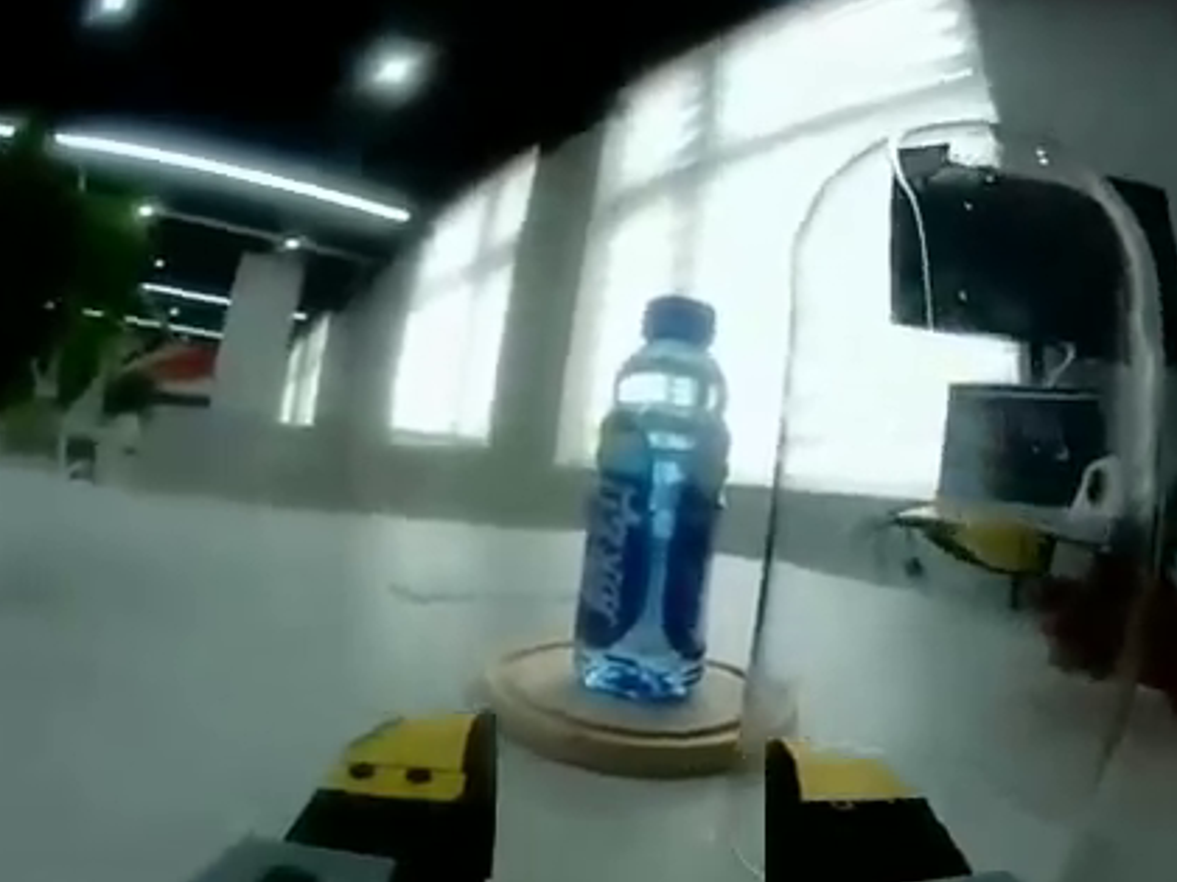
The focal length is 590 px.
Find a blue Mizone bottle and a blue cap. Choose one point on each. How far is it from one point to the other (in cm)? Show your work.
Blue Mizone bottle: at (665, 435), depth ≈ 28.8 cm
Blue cap: at (682, 320), depth ≈ 30.2 cm
Difference in the image plane ≈ 6.2 cm
Depth difference = 30.2 − 28.8 = 1.4 cm
Straight-line distance = √(difference in the image plane² + depth difference²) = √(6.2² + 1.4²) = 6.4 cm
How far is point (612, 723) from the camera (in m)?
0.256
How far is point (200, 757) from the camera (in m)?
0.161
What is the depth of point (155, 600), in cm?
31.4
